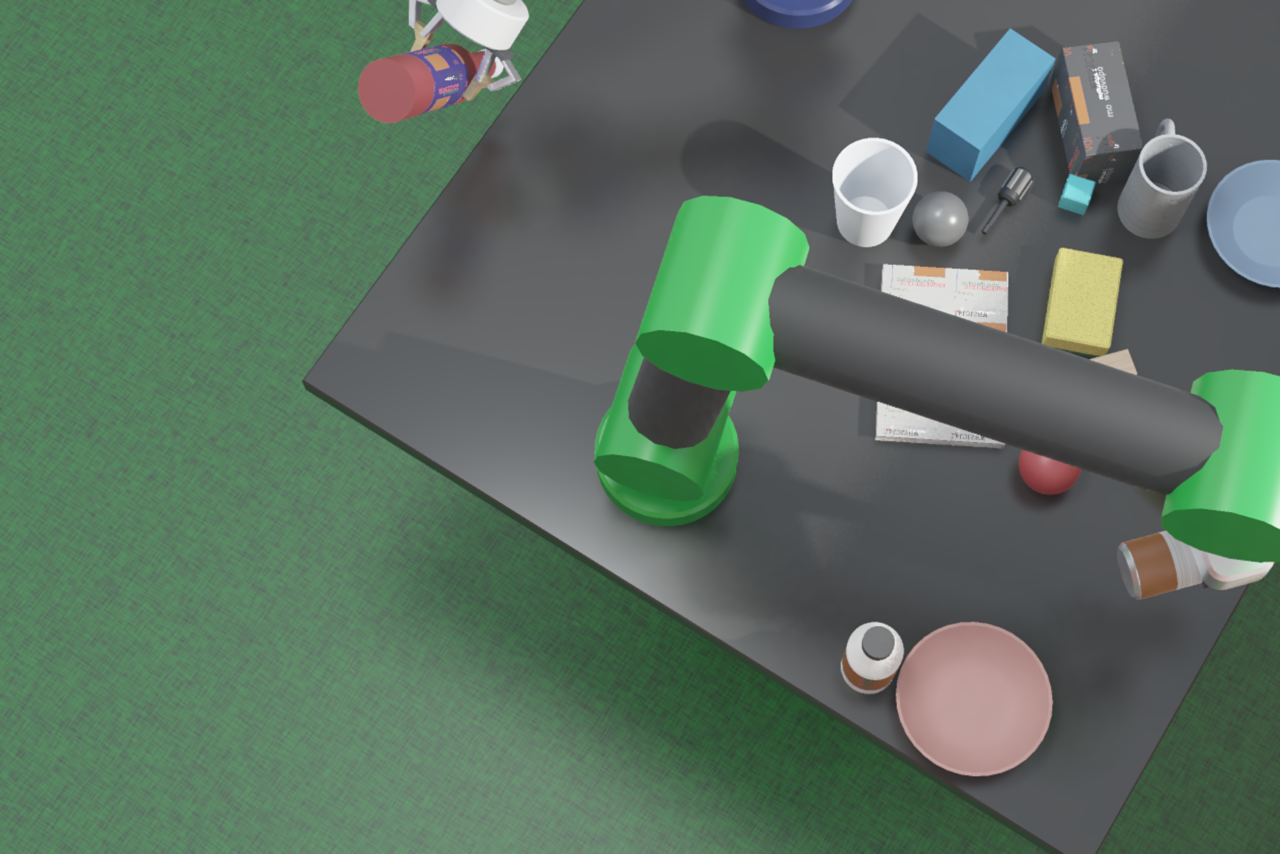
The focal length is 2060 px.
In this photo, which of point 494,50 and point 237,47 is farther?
point 237,47

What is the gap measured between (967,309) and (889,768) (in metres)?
0.847

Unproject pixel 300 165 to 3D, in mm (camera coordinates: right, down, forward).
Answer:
(-497, -383, 3023)

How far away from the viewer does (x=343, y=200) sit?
3004 mm

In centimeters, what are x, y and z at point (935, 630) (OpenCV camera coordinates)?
(28.3, 19.5, 197.5)

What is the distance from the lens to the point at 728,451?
203.2 centimetres

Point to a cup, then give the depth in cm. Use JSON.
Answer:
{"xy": [872, 189], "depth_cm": 214.0}

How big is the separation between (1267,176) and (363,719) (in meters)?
1.357

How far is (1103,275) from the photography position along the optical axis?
2090mm

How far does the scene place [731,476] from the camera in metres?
2.027

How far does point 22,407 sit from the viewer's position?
9.535 feet

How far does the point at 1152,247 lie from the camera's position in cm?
213.6

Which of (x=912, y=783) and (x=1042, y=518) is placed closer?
(x=1042, y=518)

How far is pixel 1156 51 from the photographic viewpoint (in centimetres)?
220.9

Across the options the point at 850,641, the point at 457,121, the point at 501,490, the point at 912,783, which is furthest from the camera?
the point at 457,121

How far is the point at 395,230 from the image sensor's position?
9.802 ft

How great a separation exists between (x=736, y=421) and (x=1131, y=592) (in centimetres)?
44.1

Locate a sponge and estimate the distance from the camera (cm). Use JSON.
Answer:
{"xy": [1082, 303], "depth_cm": 208.0}

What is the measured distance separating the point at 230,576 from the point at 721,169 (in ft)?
3.391
